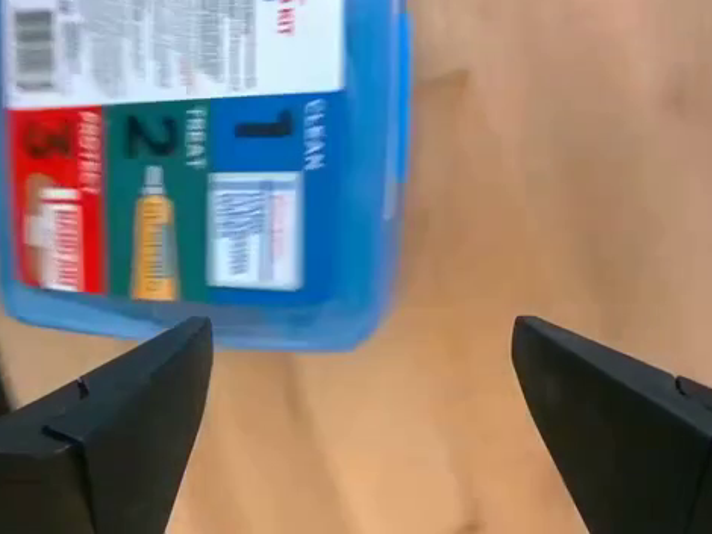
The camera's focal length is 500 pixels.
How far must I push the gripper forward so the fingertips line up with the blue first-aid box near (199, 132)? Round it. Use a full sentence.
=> The approach-axis offset between the TCP and the blue first-aid box near (199, 132) is 6 cm.
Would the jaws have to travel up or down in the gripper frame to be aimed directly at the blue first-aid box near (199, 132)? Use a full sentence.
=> In the end effector's frame, pointing straight at the blue first-aid box near (199, 132) requires the gripper to move up.
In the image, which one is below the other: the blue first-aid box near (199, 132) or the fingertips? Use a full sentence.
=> The fingertips appear below the blue first-aid box near (199, 132) in the image.
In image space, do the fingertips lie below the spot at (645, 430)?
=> No.
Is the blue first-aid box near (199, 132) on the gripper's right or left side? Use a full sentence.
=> With the gripper as reference, the blue first-aid box near (199, 132) sits to the left.
